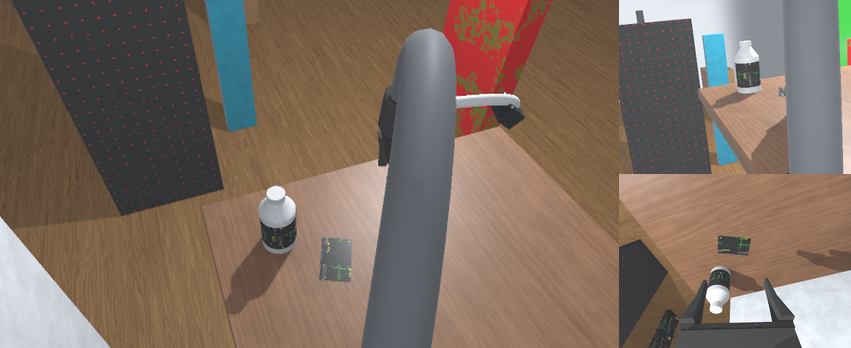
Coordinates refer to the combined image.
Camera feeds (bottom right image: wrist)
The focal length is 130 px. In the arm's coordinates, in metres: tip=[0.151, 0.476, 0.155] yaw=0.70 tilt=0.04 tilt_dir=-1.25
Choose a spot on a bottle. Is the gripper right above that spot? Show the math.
Bottle: at (718, 288)
Where the gripper would land: (735, 224)
Offset right in the image ≈ -0.043 m
Offset up in the image ≈ -0.131 m
Image right, in the arm's axes = (cos(yaw), sin(yaw)) = (cos(0.70), sin(0.70)) = (0.765, 0.644)
Image up, in the arm's axes = (-sin(yaw), cos(yaw)) = (-0.644, 0.765)
Move = offset right × image right + offset up × image up = -0.043 × (0.765, 0.644) + (-0.131) × (-0.644, 0.765) = (0.051, -0.128) m
New position = tip + move = (0.151, 0.476) + (0.051, -0.128) = (0.202, 0.348) m
Length of the move = √(0.051² + (-0.128)²) = 0.138 m
Lined up (within 0.02 m)? 0.138 ≥ 0.02, so no
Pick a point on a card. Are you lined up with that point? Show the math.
Card: at (733, 245)
Where the gripper would land: (735, 224)
Offset right in the image ≈ -0.006 m
Offset up in the image ≈ -0.060 m
Image right, in the arm's axes = (cos(yaw), sin(yaw)) = (cos(0.70), sin(0.70)) = (0.765, 0.644)
Image up, in the arm's axes = (-sin(yaw), cos(yaw)) = (-0.644, 0.765)
Move = offset right × image right + offset up × image up = -0.006 × (0.765, 0.644) + (-0.060) × (-0.644, 0.765) = (0.034, -0.050) m
New position = tip + move = (0.151, 0.476) + (0.034, -0.050) = (0.185, 0.426) m
Length of the move = √(0.034² + (-0.050)²) = 0.060 m
Lined up (within 0.02 m)? 0.060 ≥ 0.02, so no
